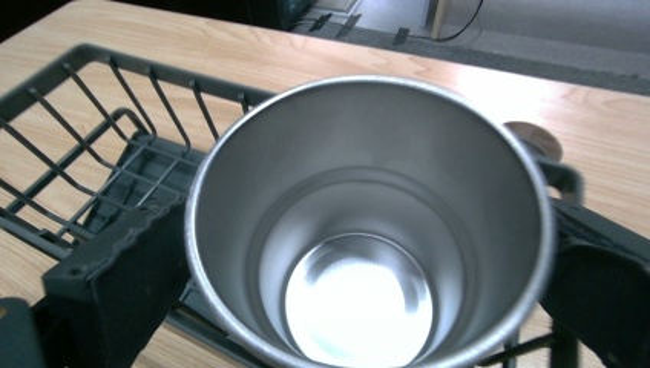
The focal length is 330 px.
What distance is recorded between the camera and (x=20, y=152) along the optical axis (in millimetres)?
276

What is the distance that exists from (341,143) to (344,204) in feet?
0.066

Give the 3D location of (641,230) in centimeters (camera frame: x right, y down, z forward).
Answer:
(19.2, 2.8, 19.9)

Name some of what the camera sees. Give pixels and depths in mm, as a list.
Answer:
- steel cup [368,223]: 110 mm

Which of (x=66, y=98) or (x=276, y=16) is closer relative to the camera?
(x=66, y=98)

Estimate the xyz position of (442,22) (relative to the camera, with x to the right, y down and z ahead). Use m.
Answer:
(0.522, -0.716, 1.455)

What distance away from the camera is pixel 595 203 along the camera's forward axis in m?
0.212

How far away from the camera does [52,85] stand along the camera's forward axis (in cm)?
16.3

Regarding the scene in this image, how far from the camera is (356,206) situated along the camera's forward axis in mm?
108

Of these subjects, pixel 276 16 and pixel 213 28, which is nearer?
pixel 213 28

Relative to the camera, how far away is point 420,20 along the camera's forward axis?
1.538 meters

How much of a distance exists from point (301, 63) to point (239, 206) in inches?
10.10

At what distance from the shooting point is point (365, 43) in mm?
1463

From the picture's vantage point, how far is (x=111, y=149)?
10.78 inches

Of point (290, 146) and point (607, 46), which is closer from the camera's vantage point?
point (290, 146)

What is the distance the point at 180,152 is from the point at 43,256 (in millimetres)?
116

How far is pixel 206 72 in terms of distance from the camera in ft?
1.064

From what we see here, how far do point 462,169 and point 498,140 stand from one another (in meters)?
0.015
